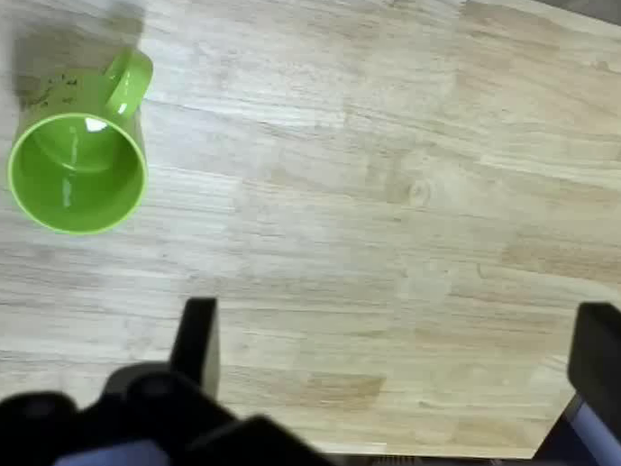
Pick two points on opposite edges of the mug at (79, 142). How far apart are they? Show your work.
True size ≈ 11.5 cm
Endpoints: (74, 234), (83, 69)
Apparent size = √((83 − 74)² + (234 − 69)²) = 165 px
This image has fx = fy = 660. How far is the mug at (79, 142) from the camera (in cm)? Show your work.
Distance = focal length × true size ÷ apparent size = 660 × 11.5 ÷ 165 = 46.0 cm
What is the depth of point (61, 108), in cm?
40.5
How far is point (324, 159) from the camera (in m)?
0.557
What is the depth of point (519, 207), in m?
0.629
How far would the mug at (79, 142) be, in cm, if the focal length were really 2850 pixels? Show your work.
Distance = focal length × true size ÷ apparent size = 2850 × 11.5 ÷ 165 = 198.6 cm
